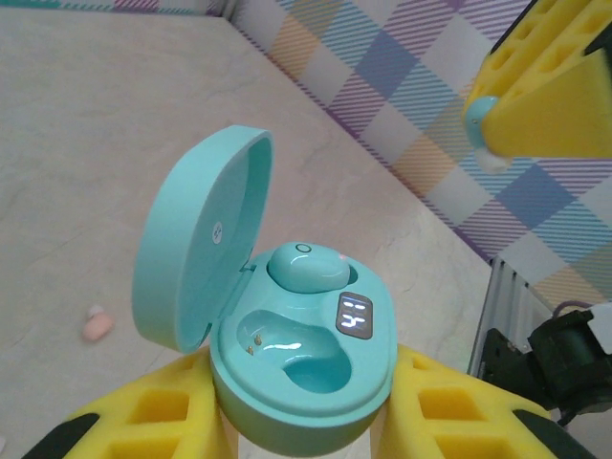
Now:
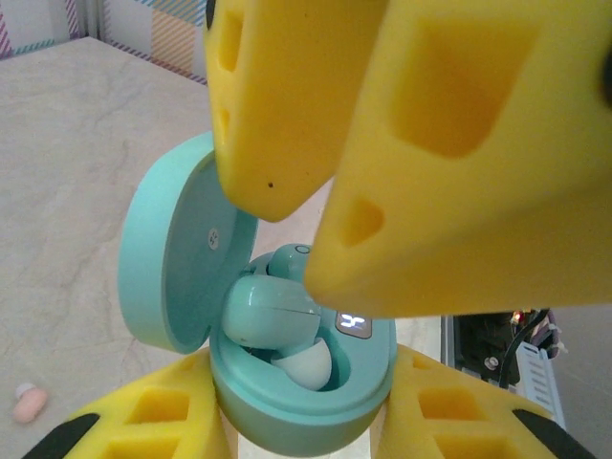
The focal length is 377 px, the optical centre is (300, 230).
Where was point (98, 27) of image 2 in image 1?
[233, 12]
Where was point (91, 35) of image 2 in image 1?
[224, 17]
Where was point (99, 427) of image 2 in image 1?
on the gripper
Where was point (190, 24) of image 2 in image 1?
[316, 38]
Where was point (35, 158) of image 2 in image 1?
[153, 109]
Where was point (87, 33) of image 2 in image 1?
[221, 14]
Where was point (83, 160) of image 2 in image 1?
[191, 125]
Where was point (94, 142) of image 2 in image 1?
[203, 112]
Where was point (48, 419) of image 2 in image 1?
[107, 344]
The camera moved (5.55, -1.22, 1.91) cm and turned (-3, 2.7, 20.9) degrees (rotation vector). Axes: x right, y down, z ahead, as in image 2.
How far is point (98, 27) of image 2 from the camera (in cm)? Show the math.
Match in image 1: (233, 12)
Lens distortion: small
Corrected for the turn = (233, 12) rotated by (3, -2.7, -20.9) degrees = (132, 26)
Disparity in x = 132 - 98 = 34 px
Pixels from centre = 132 - 300 = -168 px
Depth = (focal length * move right - pixels from centre * move ahead) / disparity = (377 * 5.55 - (-168) * 1.91) / 34 = (2092.35 - (-320.88)) / 34 = 2413.23 / 34 = 71.0 cm
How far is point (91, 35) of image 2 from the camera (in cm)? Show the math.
Match in image 1: (224, 17)
Lens distortion: small
Corrected for the turn = (224, 17) rotated by (3, -2.7, -20.9) degrees = (125, 34)
Disparity in x = 125 - 91 = 34 px
Pixels from centre = 125 - 300 = -175 px
Depth = (focal length * move right - pixels from centre * move ahead) / disparity = (377 * 5.55 - (-175) * 1.91) / 34 = (2092.35 - (-334.25)) / 34 = 2426.6 / 34 = 71.4 cm
